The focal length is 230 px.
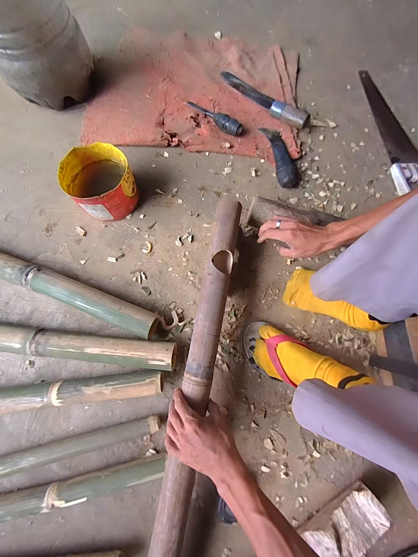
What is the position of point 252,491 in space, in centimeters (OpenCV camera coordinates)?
(5.6, 27.3, 28.9)

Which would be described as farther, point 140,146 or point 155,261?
point 140,146

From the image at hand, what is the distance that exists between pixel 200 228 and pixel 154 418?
0.430m

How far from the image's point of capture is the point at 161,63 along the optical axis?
69.9cm

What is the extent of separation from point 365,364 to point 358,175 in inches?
19.01

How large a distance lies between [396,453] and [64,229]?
0.675 meters

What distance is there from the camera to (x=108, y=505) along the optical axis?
415mm

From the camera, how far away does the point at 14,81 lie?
1.833 ft

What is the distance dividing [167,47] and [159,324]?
2.829 ft

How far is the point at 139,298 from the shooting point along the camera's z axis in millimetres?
520

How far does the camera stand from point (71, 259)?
0.536 m

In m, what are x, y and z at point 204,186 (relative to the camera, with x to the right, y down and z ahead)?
(-0.011, -0.244, 0.602)

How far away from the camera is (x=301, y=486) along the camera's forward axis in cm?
44.0

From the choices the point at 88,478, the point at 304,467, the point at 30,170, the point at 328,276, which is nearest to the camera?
the point at 328,276

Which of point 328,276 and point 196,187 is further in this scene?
point 196,187

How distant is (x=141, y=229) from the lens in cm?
56.5

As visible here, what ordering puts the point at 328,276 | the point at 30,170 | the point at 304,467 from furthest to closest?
the point at 30,170
the point at 304,467
the point at 328,276

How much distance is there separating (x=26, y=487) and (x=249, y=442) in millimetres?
419

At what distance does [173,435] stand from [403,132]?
0.946 metres

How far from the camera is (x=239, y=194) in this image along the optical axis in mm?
598

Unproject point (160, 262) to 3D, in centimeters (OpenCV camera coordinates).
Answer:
(-11.7, -3.8, 54.6)

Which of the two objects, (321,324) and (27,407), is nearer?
(27,407)

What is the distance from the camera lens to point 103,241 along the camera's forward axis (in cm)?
55.3
